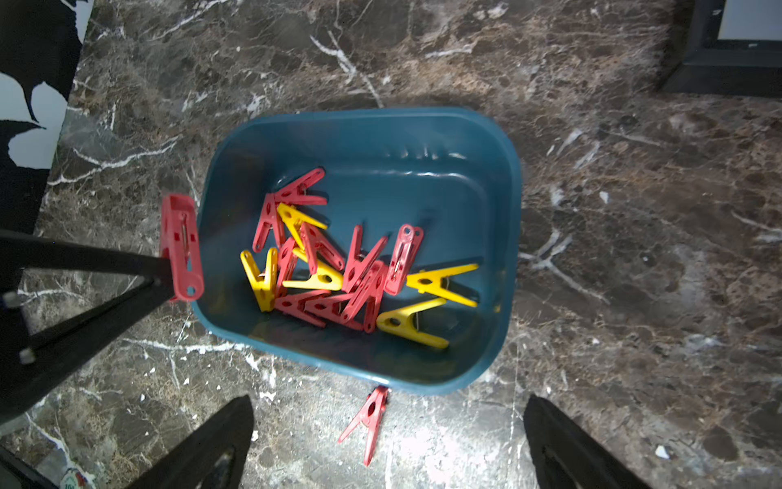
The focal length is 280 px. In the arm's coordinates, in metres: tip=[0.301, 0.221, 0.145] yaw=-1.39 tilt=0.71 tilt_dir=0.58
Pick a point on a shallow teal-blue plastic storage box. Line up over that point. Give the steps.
Shallow teal-blue plastic storage box: pixel (422, 167)
Spot straight below the gripper: (437, 355)
Offset right in the picture ≈ -0.012 m
Offset up in the picture ≈ 0.141 m
Picture right, in the arm's axes = (cos(yaw), sin(yaw)) = (cos(-1.39), sin(-1.39)) = (0.180, -0.984)
Picture up, in the arm's axes = (-sin(yaw), cos(yaw)) = (0.984, 0.180)
Move = offset right × picture right + offset up × picture up = -0.012 × (0.180, -0.984) + 0.141 × (0.984, 0.180) = (0.137, 0.037) m
New position = tip + move = (0.301, 0.221) + (0.137, 0.037) = (0.438, 0.258) m
Length of the move = √(0.137² + 0.037²) = 0.142 m
Lined up before moving (within 0.02 m)? 0.142 ≥ 0.02, so no
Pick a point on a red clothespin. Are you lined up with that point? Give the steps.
Red clothespin: pixel (180, 248)
Spot straight below the gripper: (437, 355)
Offset right in the picture ≈ -0.118 m
Offset up in the picture ≈ 0.059 m
Picture right, in the arm's axes = (cos(yaw), sin(yaw)) = (cos(-1.39), sin(-1.39)) = (0.180, -0.984)
Picture up, in the arm's axes = (-sin(yaw), cos(yaw)) = (0.984, 0.180)
Move = offset right × picture right + offset up × picture up = -0.118 × (0.180, -0.984) + 0.059 × (0.984, 0.180) = (0.037, 0.127) m
New position = tip + move = (0.301, 0.221) + (0.037, 0.127) = (0.338, 0.348) m
Length of the move = √(0.037² + 0.127²) = 0.132 m
Lined up (within 0.02 m)? 0.132 ≥ 0.02, so no
